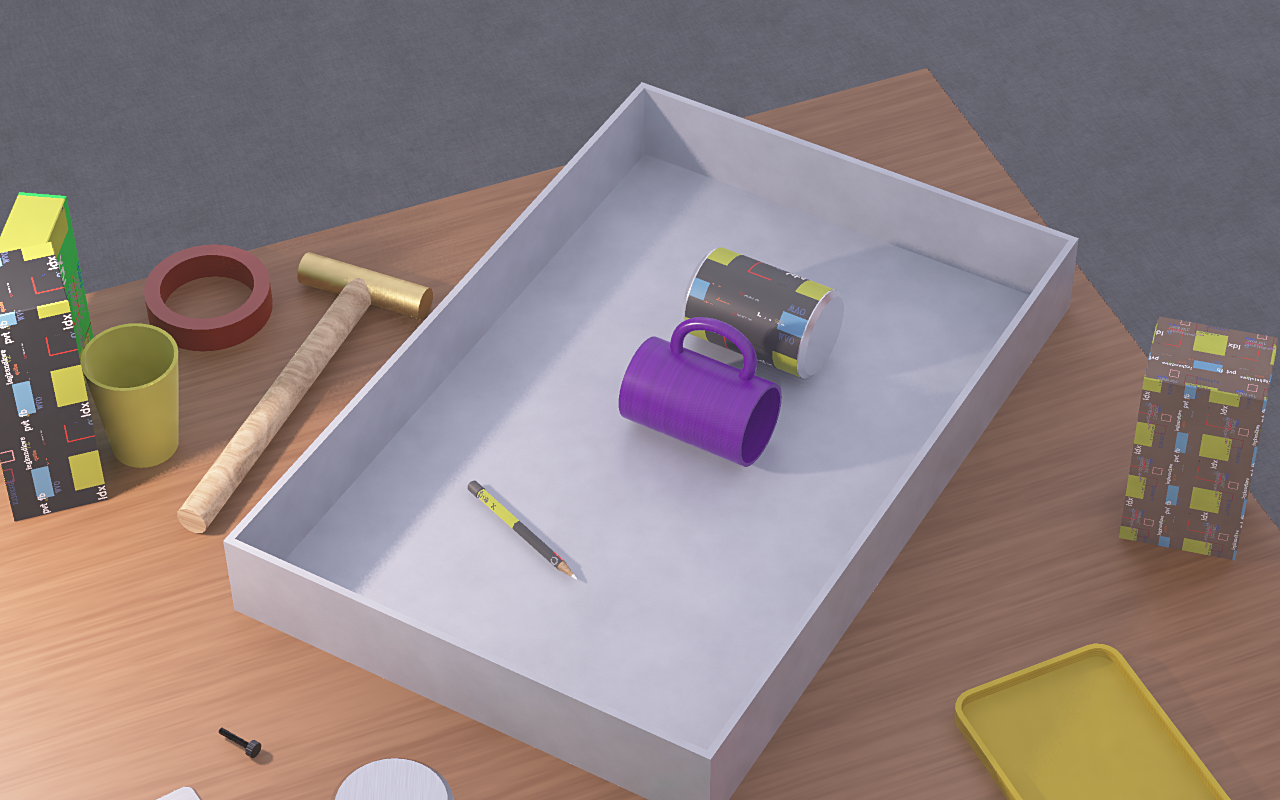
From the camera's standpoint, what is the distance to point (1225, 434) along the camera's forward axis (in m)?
2.107

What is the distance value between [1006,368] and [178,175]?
1493 mm

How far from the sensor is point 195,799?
203.0 cm

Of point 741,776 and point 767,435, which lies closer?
point 741,776

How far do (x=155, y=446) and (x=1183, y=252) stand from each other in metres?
1.522

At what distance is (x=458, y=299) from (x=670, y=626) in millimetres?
332

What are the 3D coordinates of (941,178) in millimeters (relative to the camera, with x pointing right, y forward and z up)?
(256, 2504, 188)

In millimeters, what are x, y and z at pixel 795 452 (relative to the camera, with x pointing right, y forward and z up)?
(120, 2273, -40)

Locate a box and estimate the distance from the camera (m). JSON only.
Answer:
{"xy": [1197, 437], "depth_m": 2.117}

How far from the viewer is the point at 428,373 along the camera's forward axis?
2.303 m

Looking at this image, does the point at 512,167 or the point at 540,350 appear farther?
the point at 512,167

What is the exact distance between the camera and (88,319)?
2329 millimetres

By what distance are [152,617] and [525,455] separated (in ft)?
1.028

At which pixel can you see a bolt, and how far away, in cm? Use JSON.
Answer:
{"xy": [249, 747], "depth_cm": 206.3}

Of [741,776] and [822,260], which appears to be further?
[822,260]

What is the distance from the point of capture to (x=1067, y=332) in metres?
2.369

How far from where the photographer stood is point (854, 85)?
360.9 cm

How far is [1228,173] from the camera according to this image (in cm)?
348.6

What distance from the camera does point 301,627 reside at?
84.05 inches
